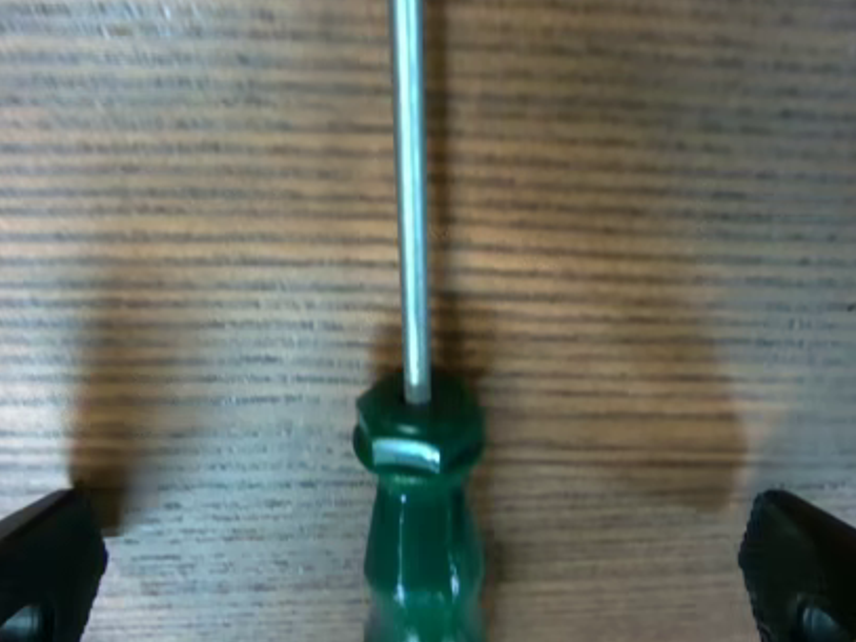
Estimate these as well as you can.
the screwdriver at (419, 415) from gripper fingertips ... 2.5 cm.
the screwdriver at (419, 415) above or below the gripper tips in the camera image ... Above.
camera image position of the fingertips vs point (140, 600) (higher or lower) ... Higher.
